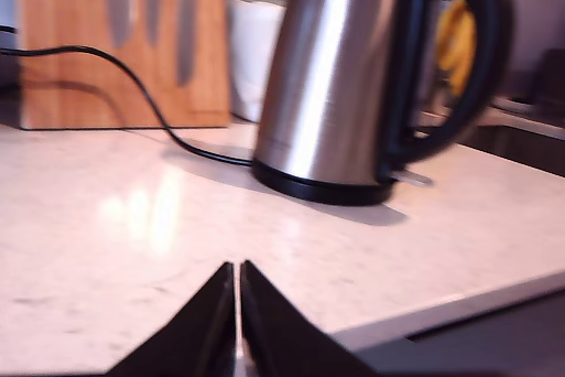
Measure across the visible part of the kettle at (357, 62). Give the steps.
Real size ≈ 18.7 cm
Edge pixels: (276, 42), (490, 97)
Apparent size = sqrt((490 - 276)^2 + (97 - 42)^2) = 221 px
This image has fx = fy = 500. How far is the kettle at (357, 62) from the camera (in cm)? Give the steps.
Distance = focal length * real size / apparent size = 500 * 18.7 / 221 = 42.3 cm
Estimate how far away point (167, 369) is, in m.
0.080
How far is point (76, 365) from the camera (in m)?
0.224
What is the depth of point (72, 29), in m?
0.615
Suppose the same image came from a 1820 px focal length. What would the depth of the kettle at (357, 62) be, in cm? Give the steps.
Distance = focal length * real size / apparent size = 1820 * 18.7 / 221 = 154.0 cm
